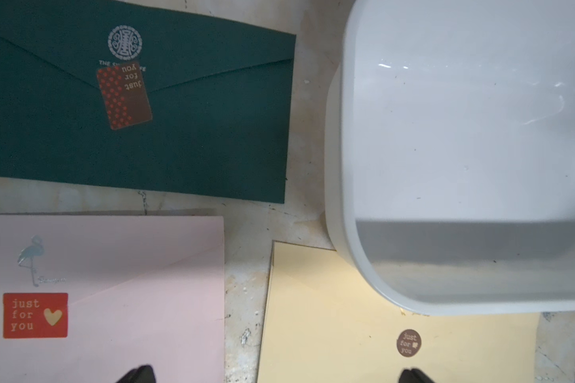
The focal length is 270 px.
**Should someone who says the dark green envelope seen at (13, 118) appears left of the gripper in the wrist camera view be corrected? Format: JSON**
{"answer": "no"}

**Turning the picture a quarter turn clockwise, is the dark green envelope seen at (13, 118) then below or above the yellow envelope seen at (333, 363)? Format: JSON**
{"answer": "above"}

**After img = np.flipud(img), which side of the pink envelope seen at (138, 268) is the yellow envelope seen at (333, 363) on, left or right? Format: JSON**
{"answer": "right"}

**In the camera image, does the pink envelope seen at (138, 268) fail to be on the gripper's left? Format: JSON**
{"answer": "no"}

